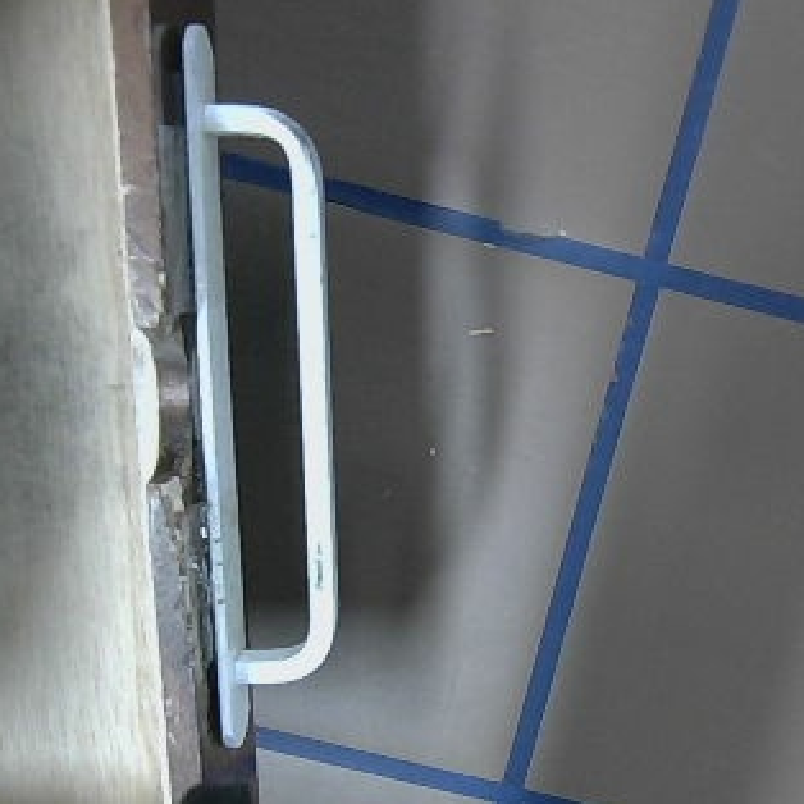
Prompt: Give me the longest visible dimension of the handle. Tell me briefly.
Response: 16.2 centimetres or so.

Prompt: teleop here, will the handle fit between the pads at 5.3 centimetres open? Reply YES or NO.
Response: YES

